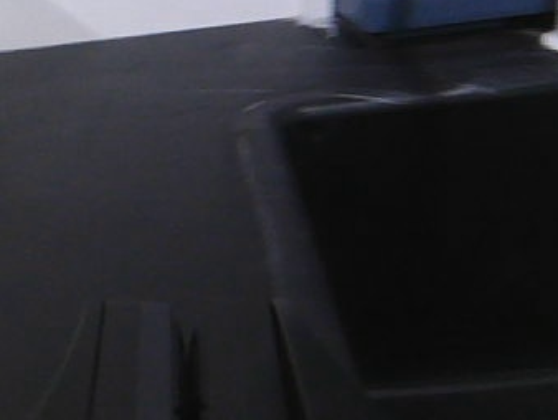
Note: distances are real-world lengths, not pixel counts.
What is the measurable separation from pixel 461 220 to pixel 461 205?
0.015 m

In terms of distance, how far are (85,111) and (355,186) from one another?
0.705 ft

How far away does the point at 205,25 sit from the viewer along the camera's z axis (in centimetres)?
76.3

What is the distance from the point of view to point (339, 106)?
23.40 inches

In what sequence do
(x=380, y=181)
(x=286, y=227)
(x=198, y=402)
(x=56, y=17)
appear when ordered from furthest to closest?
1. (x=56, y=17)
2. (x=380, y=181)
3. (x=286, y=227)
4. (x=198, y=402)

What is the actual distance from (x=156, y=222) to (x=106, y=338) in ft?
1.218

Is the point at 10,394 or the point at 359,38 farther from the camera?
the point at 359,38

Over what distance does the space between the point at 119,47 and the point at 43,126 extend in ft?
0.527

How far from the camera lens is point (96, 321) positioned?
0.110 m

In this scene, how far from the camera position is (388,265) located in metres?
0.688

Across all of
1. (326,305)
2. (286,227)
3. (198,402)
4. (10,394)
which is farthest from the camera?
(286,227)

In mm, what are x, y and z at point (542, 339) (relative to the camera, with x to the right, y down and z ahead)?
(218, 107, 732)

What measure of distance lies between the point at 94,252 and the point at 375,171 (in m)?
0.252

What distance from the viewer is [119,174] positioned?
525 millimetres

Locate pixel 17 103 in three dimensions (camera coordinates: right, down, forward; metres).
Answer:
(-0.209, -0.085, 0.631)

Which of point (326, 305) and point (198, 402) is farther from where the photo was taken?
point (326, 305)

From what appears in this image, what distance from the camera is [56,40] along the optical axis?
0.752 metres

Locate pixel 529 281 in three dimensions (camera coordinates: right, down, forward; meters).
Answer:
(0.203, 0.057, 0.710)

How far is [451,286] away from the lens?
704 millimetres

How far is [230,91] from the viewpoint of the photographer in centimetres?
62.1

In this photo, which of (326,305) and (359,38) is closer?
(326,305)

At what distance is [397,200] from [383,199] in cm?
1.1

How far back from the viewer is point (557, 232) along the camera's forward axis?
68.3 cm
